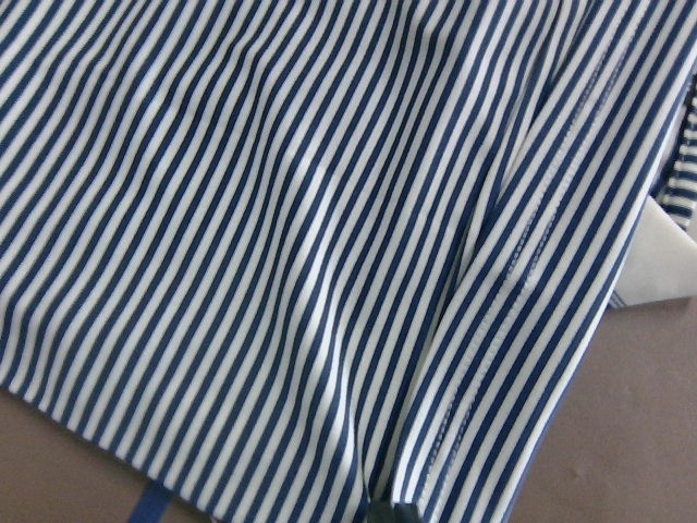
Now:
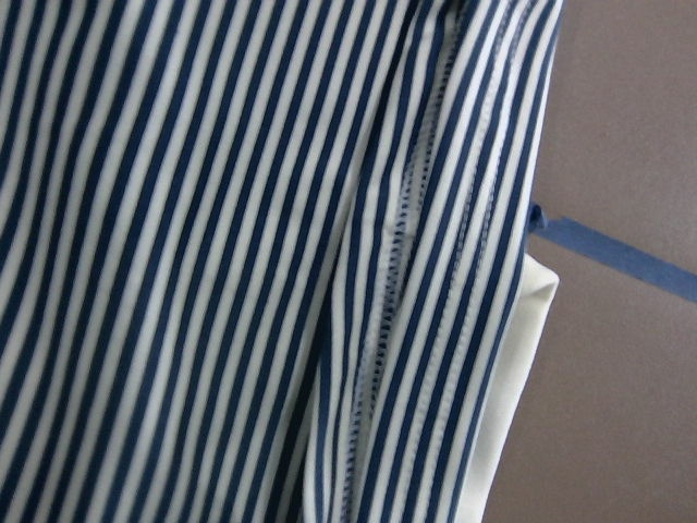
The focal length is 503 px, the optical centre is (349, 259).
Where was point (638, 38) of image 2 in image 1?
out of view
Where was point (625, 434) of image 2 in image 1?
out of view
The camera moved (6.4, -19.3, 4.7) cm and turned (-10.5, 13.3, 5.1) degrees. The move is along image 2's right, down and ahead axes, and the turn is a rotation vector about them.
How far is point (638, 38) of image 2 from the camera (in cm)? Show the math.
Match in image 1: out of view, so can't triangulate
Depth ≈ 17.8 cm
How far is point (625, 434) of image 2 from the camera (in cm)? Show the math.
Match in image 1: out of view, so can't triangulate
Depth ≈ 18.3 cm
